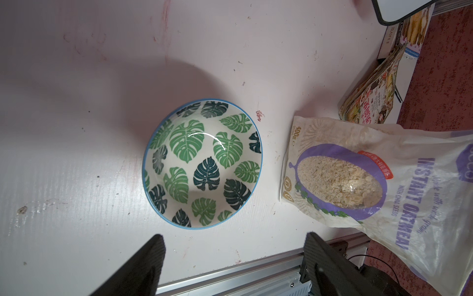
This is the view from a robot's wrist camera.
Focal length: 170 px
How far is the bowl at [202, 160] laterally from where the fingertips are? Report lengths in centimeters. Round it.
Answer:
Estimate: 4 cm left.
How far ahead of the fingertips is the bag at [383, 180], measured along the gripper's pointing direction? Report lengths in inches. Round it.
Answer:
It's 3 in.
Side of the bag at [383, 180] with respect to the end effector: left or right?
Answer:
Right for the bag at [383, 180].
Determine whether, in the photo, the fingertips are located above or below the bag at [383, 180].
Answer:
The fingertips appear below the bag at [383, 180] in the photo.
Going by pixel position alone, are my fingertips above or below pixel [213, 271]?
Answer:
In the image, the fingertips are above pixel [213, 271].
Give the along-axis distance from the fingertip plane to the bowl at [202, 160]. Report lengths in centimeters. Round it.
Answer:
Looks like 11 cm.
